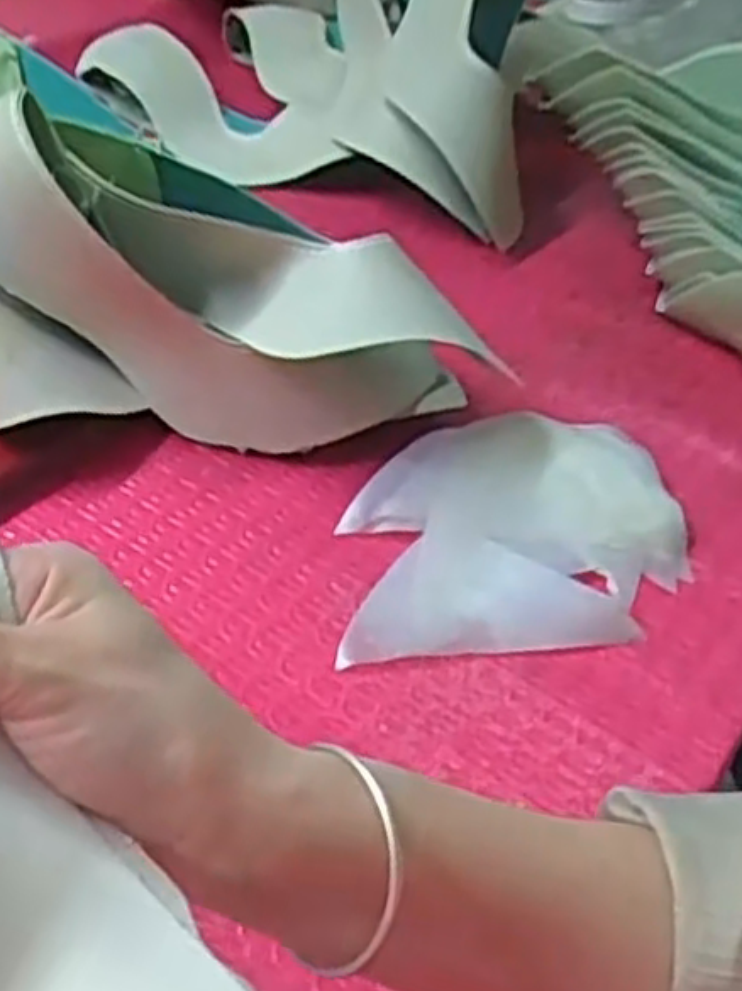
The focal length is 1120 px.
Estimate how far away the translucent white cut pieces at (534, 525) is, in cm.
53.6
